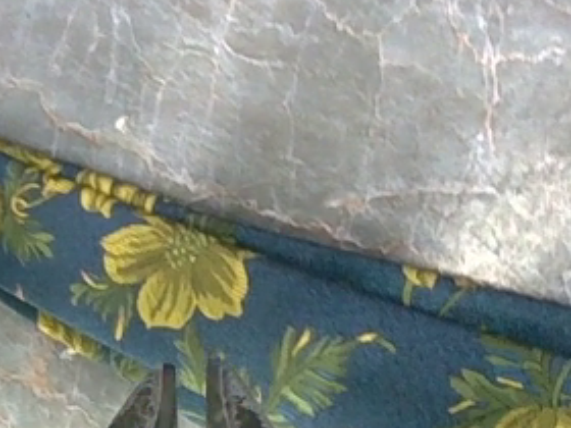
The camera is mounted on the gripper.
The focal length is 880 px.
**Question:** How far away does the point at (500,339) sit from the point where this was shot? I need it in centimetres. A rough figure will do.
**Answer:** Close to 16 centimetres.

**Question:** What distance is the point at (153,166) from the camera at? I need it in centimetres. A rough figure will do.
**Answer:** Close to 22 centimetres.

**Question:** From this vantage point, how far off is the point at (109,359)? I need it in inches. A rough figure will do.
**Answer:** It's 9 inches away.

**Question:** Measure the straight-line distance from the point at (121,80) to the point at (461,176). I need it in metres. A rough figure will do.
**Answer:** 0.10 metres

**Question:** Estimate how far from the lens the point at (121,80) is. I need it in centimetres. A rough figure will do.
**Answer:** It's about 23 centimetres away.

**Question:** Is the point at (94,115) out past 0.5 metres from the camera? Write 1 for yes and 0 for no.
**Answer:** 0

